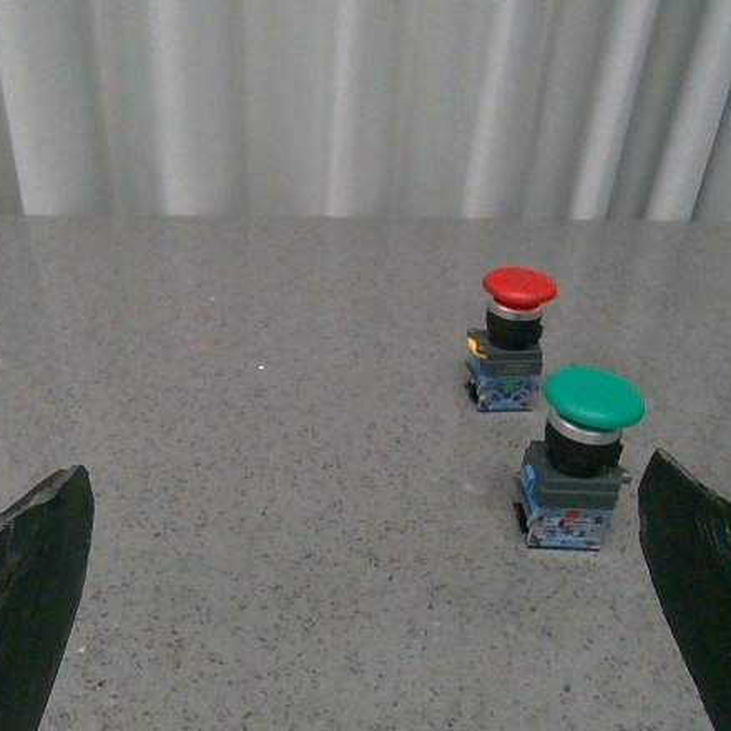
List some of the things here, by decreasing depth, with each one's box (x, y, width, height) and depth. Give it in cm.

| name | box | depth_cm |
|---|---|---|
| red push button | [482, 266, 75, 45] | 34.5 |
| green push button | [543, 366, 102, 64] | 25.7 |

